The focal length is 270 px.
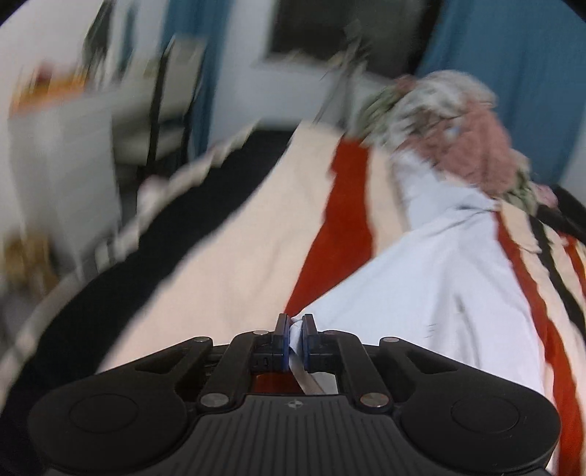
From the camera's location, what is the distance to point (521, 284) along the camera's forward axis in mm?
373

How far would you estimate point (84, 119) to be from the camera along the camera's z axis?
0.698 metres

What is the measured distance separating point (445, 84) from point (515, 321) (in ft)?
4.279

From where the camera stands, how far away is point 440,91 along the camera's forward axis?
101.9 cm

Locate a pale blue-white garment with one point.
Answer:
[432,293]

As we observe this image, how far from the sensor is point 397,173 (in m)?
0.567

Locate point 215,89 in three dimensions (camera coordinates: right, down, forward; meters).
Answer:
(-0.564, -1.150, 1.587)

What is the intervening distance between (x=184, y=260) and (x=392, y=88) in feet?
4.772

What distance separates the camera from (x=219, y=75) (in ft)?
5.014

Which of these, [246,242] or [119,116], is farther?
[119,116]

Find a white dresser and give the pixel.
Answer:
(62,154)

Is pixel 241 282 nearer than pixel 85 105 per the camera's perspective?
Yes

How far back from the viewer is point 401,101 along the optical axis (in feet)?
3.751

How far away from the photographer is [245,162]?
43.9 cm

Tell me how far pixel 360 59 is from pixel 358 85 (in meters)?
0.330

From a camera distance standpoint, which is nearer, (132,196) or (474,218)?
(474,218)

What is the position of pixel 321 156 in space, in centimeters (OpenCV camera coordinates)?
(5.1, -20.6, 54.5)

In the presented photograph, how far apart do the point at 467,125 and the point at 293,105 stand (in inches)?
43.37

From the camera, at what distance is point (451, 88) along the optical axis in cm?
102.0
